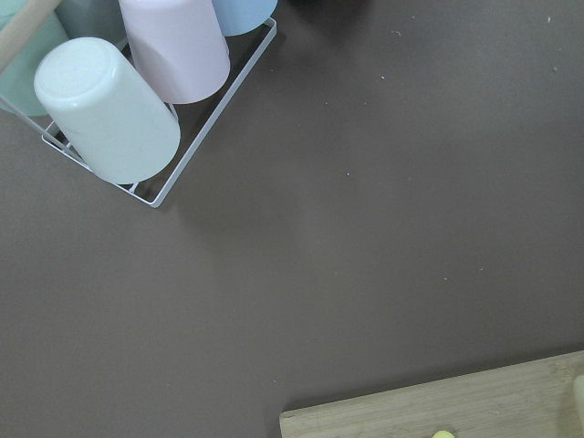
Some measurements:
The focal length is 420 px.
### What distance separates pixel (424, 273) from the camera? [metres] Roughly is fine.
0.39 metres.

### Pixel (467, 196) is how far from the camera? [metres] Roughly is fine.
0.41 metres.

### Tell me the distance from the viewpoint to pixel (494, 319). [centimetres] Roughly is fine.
38 centimetres.

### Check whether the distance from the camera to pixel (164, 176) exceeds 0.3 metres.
Yes.

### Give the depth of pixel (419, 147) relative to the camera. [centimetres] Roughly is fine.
42 centimetres.

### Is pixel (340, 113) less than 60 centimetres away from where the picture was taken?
Yes.

